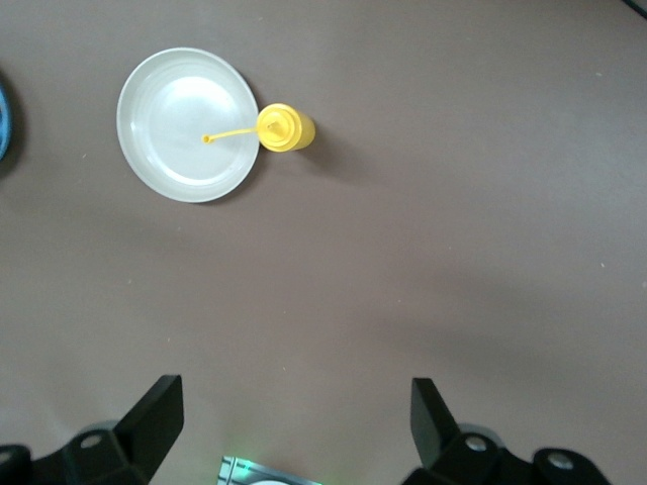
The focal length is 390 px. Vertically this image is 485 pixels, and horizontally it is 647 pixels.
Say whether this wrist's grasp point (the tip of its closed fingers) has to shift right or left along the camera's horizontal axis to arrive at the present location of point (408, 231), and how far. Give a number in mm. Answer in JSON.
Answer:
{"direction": "right", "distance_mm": 127}

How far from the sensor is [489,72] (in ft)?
1.610

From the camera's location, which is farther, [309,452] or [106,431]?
[309,452]

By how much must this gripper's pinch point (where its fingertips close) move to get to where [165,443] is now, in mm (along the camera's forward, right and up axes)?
(-30, -45, -9)

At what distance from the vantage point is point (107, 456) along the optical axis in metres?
0.101

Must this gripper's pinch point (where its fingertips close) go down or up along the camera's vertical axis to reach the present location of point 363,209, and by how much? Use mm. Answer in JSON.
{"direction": "up", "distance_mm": 108}

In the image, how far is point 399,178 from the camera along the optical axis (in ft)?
1.742

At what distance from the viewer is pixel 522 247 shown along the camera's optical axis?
1.772 ft

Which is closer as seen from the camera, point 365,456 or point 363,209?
point 363,209

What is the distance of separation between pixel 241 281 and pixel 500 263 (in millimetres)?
378

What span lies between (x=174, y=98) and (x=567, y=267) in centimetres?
59.0

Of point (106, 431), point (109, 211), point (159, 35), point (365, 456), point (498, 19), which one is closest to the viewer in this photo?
point (106, 431)

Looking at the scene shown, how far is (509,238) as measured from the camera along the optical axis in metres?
0.539

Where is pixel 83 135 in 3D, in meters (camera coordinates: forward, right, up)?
(0.560, -0.350, 0.157)

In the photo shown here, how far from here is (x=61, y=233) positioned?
0.600m

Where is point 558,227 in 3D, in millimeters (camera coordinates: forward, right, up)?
(529, 317, 22)

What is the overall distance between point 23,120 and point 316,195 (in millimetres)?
441

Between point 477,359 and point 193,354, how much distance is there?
444 mm

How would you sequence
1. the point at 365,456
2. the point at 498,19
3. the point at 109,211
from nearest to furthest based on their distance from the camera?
the point at 498,19 < the point at 109,211 < the point at 365,456

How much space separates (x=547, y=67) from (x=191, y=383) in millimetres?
692

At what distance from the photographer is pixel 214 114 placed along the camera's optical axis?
0.529m

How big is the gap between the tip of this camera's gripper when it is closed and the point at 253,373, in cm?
49.9

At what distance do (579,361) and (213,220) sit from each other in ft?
1.894

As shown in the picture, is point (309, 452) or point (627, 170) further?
point (309, 452)

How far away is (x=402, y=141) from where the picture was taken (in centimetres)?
51.9

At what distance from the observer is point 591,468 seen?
9.5 centimetres

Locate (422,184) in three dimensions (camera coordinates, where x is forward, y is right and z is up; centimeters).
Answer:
(53.0, 13.0, 8.1)
